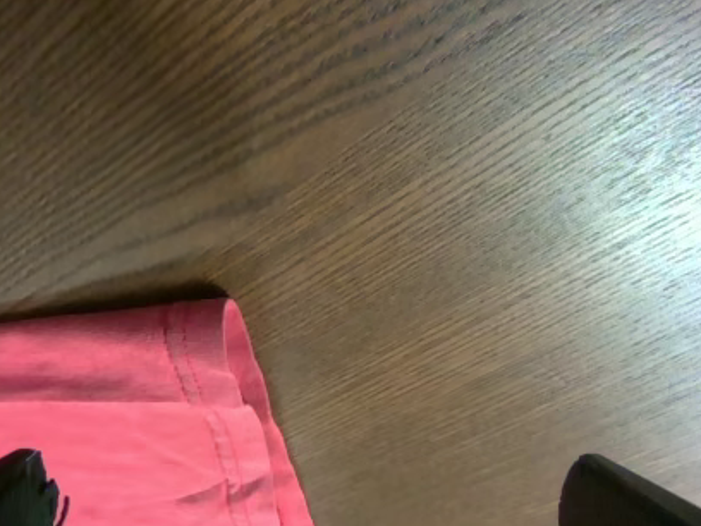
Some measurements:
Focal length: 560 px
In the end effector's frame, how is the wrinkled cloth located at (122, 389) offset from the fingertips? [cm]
left 6.5 centimeters, then down 4.7 centimeters, then forward 9.0 centimeters
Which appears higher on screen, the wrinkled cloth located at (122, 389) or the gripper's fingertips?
the wrinkled cloth located at (122, 389)
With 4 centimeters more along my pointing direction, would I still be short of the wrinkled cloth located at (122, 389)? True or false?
true
